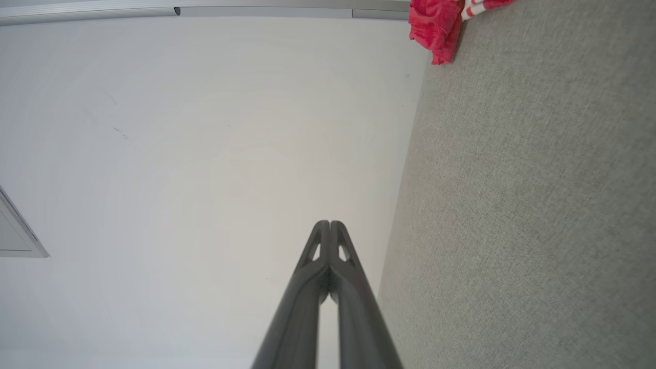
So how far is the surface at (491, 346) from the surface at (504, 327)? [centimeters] 2.3
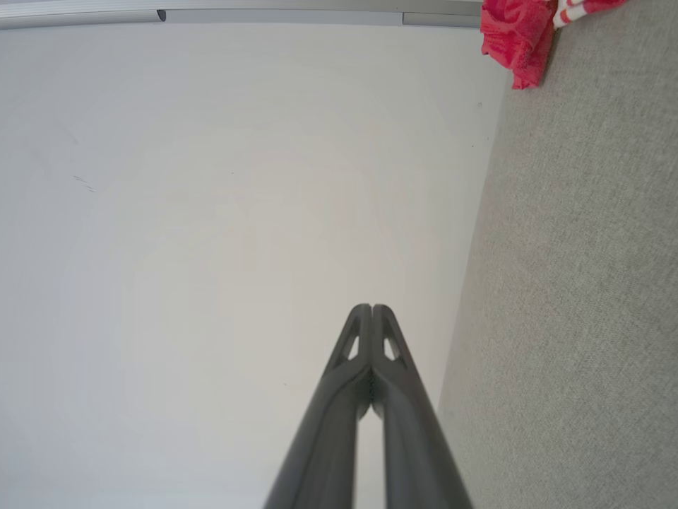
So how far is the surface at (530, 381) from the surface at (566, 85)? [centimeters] 19.4
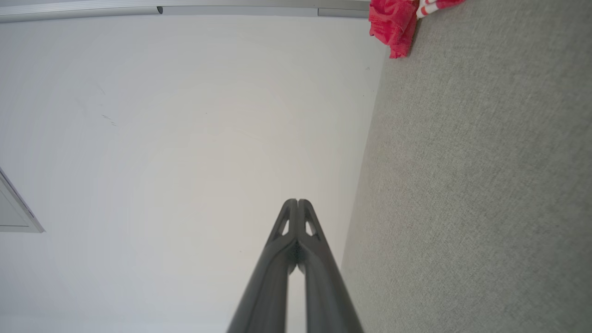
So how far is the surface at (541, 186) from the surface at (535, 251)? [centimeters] 3.4
